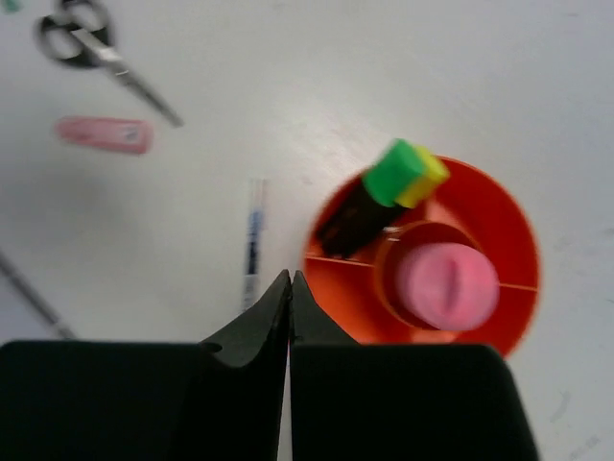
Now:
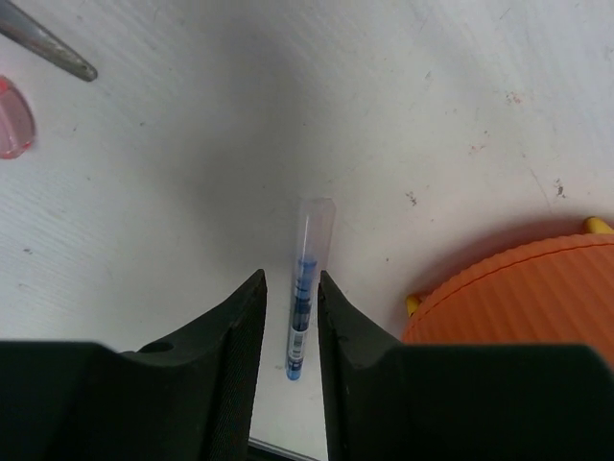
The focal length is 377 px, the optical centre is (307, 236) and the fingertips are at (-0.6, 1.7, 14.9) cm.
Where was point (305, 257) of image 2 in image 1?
[254, 212]
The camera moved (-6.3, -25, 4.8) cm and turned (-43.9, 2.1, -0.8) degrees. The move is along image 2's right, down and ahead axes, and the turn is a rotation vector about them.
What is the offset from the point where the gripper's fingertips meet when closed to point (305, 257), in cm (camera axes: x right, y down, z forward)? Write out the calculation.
In image 1: (254, 212)
Lens distortion: small
Corrected for the turn = (254, 212) rotated by (43.9, -2.1, 0.8) degrees = (213, -180)
Parallax in y = -180 − 257 = -437 px
Pixels from centre = -180 − 236 = -416 px
Depth = (focal length × move down − pixels from centre × move ahead) / parallax = (377 × (-25) − (-416) × 4.8) / (-437) = (-9425 − (-1996.8)) / (-437) = -7428.2 / (-437) = 17.0 cm
Right of the camera = (x − centre x) × depth / focal length = (305 − 307) × 17.0 / 377 = -0.1 cm
Down from the camera = (y − centre y) × depth / focal length = (257 − 236) × 17.0 / 377 = 0.9 cm
Offset = (right, down, depth) − fingertips = (-0.1, 0.9, 17.0) − (-0.6, 1.7, 14.9) = (0.5, -0.8, 2.1) cm
Between the fingers? no
